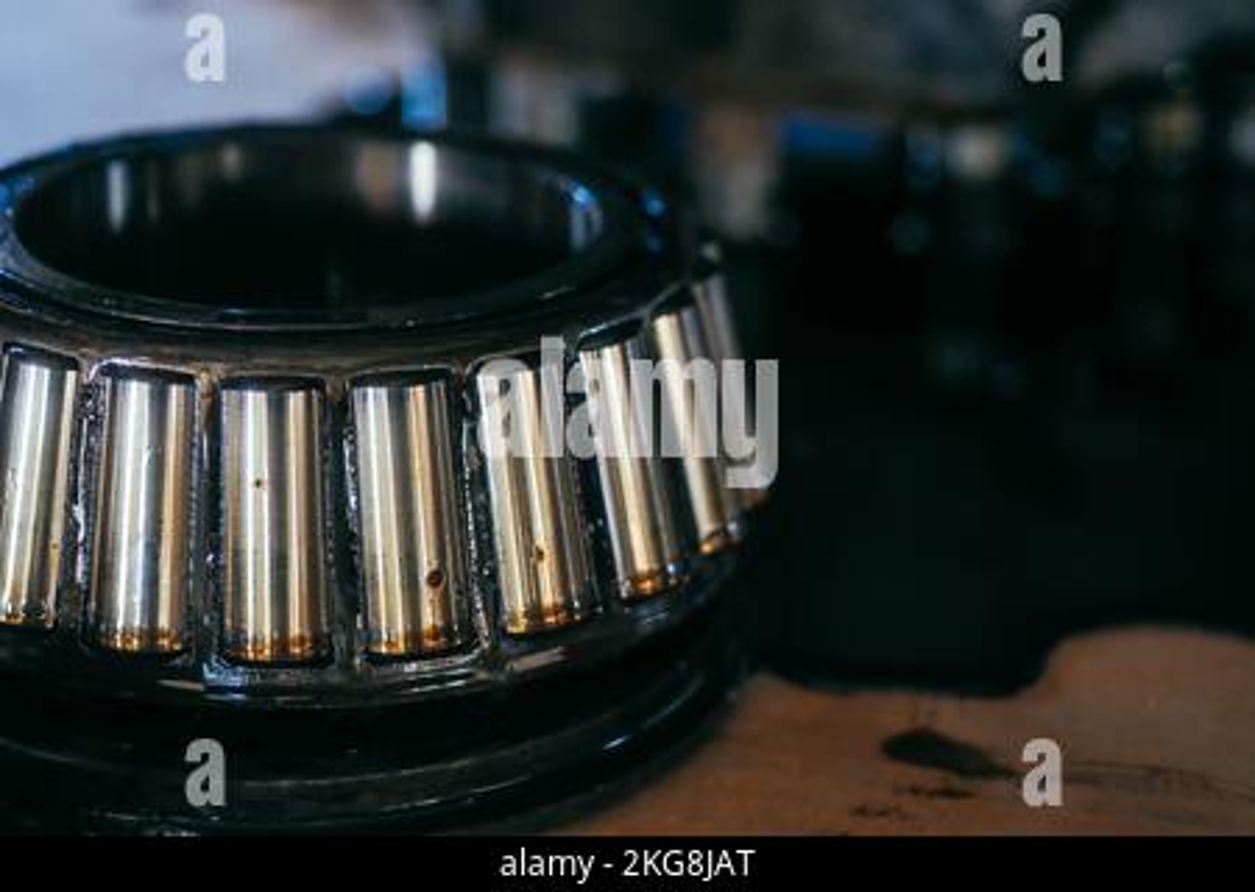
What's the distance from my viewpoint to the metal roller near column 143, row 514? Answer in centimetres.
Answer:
33.6 cm
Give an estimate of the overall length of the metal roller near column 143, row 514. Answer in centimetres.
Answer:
3.4 cm
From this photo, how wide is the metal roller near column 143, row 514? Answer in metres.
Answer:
0.012 m
